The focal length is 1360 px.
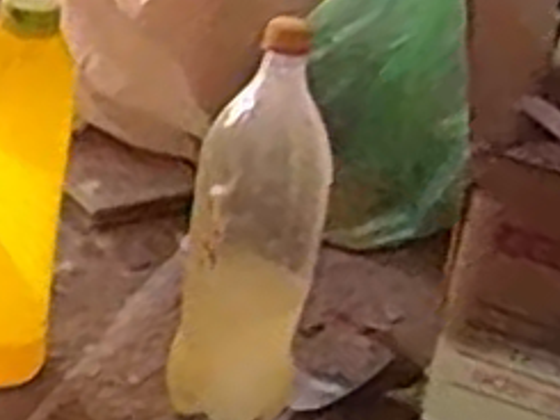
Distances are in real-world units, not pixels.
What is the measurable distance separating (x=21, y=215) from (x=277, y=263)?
0.194 metres

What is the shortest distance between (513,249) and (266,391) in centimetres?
21.8

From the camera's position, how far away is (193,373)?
1.071 metres

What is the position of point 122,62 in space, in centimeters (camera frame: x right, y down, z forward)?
(-15.7, -14.7, 135.2)

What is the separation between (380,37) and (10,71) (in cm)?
60.3

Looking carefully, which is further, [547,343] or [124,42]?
[124,42]

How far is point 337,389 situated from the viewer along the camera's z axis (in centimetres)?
110.7

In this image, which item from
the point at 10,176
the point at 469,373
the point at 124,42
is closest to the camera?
the point at 10,176

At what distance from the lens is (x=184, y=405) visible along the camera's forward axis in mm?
1043

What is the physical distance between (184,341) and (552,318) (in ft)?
0.919

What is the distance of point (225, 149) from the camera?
0.984 metres

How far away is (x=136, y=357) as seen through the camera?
1.094 metres

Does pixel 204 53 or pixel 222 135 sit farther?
pixel 204 53

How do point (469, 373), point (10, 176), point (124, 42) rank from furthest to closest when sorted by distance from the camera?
point (124, 42)
point (469, 373)
point (10, 176)

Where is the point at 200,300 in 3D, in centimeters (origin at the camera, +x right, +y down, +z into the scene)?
(-6.3, 7.0, 106.3)

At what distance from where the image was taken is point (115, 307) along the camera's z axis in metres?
1.171

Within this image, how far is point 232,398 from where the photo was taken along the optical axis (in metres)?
1.066

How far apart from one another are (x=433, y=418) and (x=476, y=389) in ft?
0.163

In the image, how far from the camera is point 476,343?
103.8 cm

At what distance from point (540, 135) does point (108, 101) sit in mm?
536

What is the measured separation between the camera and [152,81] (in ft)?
4.387

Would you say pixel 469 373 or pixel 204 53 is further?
pixel 204 53

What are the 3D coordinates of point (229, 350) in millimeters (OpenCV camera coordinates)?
(-40, 109, 1060)
